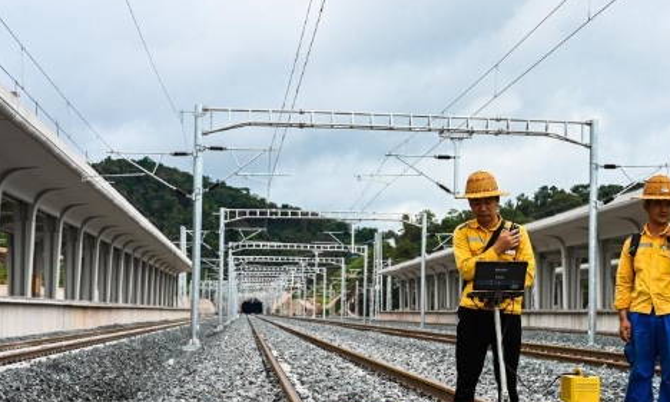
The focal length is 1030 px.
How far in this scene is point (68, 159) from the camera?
30620 millimetres

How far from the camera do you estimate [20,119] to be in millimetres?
24086

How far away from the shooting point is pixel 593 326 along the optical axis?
25.2 m

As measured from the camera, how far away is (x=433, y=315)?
68.7 metres

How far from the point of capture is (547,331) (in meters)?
43.0

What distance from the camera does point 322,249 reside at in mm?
64976

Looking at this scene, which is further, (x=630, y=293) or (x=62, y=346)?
(x=62, y=346)

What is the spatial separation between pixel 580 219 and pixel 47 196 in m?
22.4

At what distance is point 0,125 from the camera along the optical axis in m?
25.1

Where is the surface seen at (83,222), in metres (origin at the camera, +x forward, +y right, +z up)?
(50.39, -12.21, -1.05)

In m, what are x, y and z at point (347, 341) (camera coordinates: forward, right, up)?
(30.31, 0.36, -4.15)

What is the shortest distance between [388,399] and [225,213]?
3444 centimetres

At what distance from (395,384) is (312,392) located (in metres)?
1.64

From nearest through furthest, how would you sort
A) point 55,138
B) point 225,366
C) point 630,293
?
point 630,293 → point 225,366 → point 55,138

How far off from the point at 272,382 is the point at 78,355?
7302 mm

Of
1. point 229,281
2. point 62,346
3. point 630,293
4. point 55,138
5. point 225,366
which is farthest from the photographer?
point 229,281

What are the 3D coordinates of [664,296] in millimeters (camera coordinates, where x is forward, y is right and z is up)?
(6939, 2259, -656)

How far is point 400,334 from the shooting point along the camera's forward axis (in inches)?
1441

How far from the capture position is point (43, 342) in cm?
2669

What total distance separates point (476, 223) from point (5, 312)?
2483cm

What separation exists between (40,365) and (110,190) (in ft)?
79.6

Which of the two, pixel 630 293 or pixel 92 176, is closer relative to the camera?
pixel 630 293

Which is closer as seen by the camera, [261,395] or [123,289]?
[261,395]
